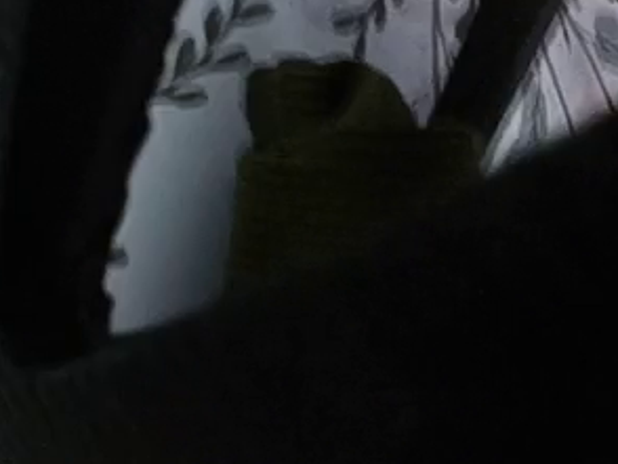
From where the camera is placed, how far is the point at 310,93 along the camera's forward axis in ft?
0.333

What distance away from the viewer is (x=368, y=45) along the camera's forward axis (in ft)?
0.377

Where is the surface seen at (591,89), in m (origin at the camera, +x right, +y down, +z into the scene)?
(0.061, -0.030, 0.144)

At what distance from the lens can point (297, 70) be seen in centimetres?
10.3

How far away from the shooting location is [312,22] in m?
0.110

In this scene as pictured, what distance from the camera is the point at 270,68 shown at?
105 mm

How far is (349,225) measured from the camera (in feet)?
0.297

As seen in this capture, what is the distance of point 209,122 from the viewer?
0.101 meters

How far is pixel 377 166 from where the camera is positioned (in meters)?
0.090

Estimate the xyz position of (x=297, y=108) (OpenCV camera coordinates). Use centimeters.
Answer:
(-0.2, -1.8, 10.1)

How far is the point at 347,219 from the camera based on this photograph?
3.56 inches

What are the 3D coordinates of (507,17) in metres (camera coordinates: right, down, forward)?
(0.031, -0.033, 0.104)
